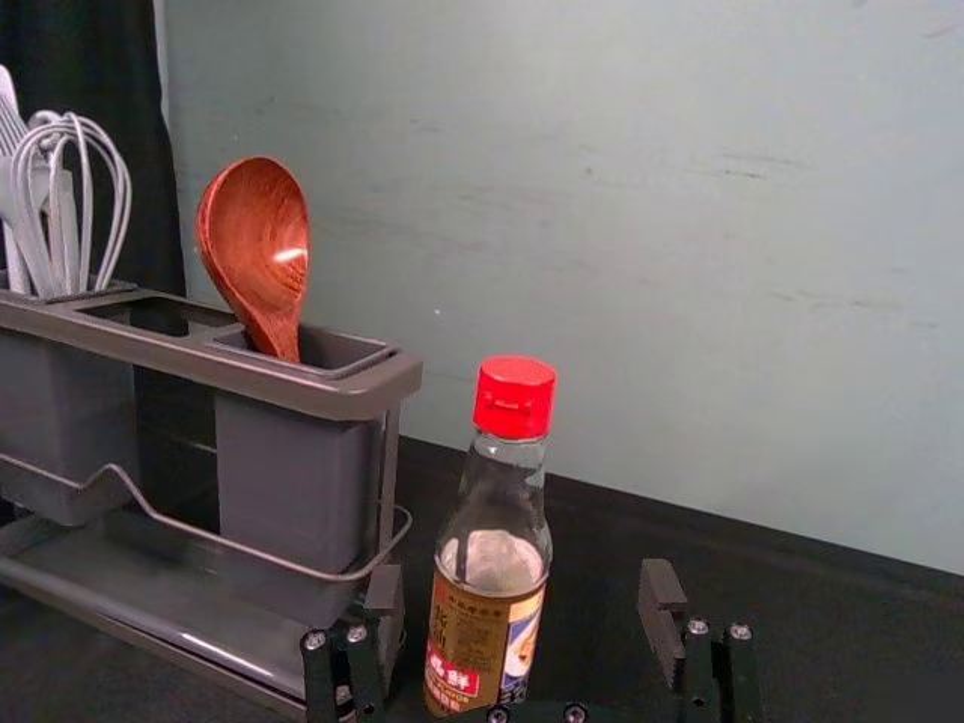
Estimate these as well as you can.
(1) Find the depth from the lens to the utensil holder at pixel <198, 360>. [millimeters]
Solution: Estimated at 223 millimeters.
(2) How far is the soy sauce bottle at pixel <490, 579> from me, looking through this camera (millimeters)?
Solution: It's 227 millimeters away.
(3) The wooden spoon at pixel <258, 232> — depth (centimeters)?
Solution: Roughly 26.0 centimeters from the viewpoint.
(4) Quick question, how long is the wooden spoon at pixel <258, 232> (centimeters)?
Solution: I make the wooden spoon at pixel <258, 232> about 7.3 centimeters.
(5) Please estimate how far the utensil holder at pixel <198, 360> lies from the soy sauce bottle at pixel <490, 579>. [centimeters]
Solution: It's about 13.9 centimeters.
